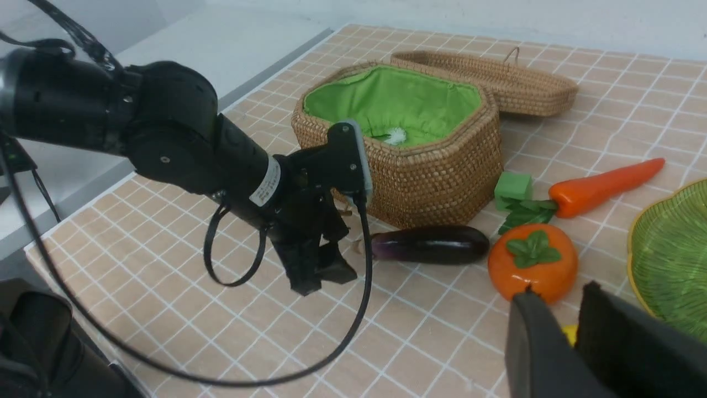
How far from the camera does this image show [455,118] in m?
0.637

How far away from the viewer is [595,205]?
56.8 cm

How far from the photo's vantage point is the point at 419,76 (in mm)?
659

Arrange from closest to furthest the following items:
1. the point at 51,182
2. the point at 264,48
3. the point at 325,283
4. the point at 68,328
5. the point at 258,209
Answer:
the point at 258,209 < the point at 68,328 < the point at 325,283 < the point at 51,182 < the point at 264,48

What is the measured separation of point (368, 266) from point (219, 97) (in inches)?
28.64

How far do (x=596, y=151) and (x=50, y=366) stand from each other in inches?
25.42

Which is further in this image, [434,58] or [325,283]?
[434,58]

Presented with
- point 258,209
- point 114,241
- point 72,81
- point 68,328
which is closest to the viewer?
point 72,81

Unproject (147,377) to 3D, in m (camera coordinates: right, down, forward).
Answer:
(-0.241, 0.188, 0.559)

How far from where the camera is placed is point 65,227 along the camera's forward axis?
83.2cm

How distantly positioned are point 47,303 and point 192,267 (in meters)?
0.217

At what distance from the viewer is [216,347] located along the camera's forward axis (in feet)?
1.851

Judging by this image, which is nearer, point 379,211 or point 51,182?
point 379,211

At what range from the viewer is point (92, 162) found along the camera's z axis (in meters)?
0.994

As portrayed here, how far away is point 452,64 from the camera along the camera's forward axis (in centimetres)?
82.3

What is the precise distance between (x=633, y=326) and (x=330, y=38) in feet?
3.785

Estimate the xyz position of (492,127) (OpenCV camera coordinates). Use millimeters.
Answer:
(139, -87, 542)

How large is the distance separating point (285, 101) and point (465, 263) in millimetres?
561

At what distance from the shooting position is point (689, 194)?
500 mm

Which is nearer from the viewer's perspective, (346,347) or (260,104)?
(346,347)

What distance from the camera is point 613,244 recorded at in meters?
0.532

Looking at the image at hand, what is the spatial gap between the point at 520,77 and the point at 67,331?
2.195ft

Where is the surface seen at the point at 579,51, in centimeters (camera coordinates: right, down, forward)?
(35.7, -26.0, 83.8)
